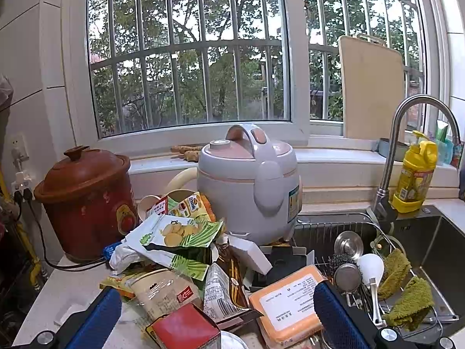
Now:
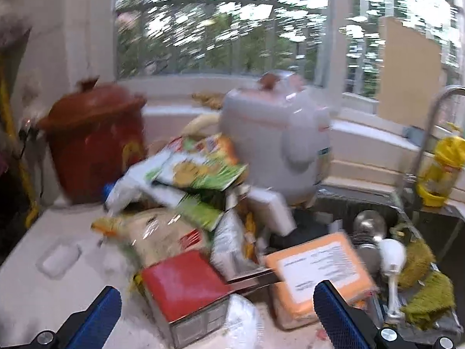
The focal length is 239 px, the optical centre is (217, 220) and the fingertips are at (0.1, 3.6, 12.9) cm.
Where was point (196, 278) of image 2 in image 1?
[194, 323]
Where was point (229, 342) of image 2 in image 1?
out of view
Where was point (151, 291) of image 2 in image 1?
[160, 337]
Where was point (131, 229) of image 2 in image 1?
[136, 288]
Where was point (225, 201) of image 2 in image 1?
[210, 254]
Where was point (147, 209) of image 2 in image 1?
[145, 268]
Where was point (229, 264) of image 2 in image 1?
[218, 309]
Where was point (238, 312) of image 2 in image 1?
[229, 345]
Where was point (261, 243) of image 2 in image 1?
[246, 283]
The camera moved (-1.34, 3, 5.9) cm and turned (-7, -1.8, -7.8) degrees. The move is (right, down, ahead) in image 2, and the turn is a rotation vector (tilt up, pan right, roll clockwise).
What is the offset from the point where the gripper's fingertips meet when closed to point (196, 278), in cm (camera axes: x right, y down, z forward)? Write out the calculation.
In image 1: (194, 323)
Lens distortion: too large to triangulate
Estimated depth ≈ 16.5 cm
Right of the camera ≈ -1.5 cm
Down from the camera ≈ 4.2 cm
Offset = (right, down, depth) - fingertips = (-1.5, 4.2, 16.5) - (0.1, 3.6, 12.9) = (-1.6, 0.6, 3.6) cm
Between the fingers? no
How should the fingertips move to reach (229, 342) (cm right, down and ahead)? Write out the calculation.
In image 1: out of view, so can't triangulate
Estimated depth ≈ 18.0 cm
Right of the camera ≈ 1.0 cm
Down from the camera ≈ 10.2 cm
Offset = (right, down, depth) - fingertips = (1.0, 10.2, 18.0) - (0.1, 3.6, 12.9) = (0.9, 6.6, 5.1) cm
Between the fingers? no
